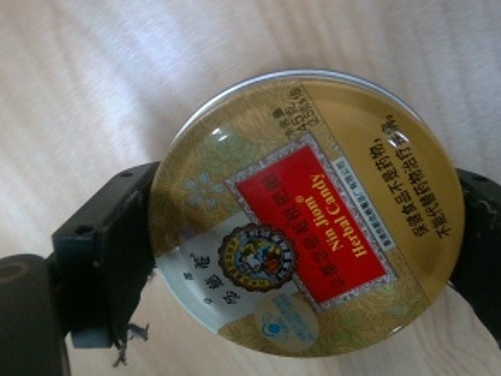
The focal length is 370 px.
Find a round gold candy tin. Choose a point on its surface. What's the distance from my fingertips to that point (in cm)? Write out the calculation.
Where the fingertips would meet: at (287, 191), depth ≈ 11.2 cm
Round gold candy tin: at (307, 200), depth ≈ 7.3 cm
Forward = object depth − fingertip depth = 7.3 − 11.2 = -3.9 cm
Right of the fingertips ≈ 0.1 cm
Down from the fingertips ≈ -0.1 cm
Straight-line distance = √(forward² + right² + down²) = √((-3.9)² + 0.1² + (-0.1)²) = 3.9 cm
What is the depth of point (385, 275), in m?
0.078
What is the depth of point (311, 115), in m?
0.068
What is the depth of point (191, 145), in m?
0.071
